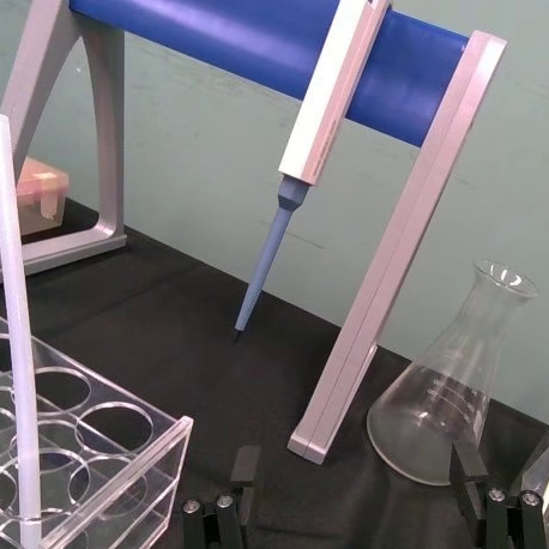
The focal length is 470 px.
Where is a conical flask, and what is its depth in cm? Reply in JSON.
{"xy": [434, 406], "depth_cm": 30.2}
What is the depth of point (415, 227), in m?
0.28
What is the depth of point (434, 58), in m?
0.27
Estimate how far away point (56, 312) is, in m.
0.36
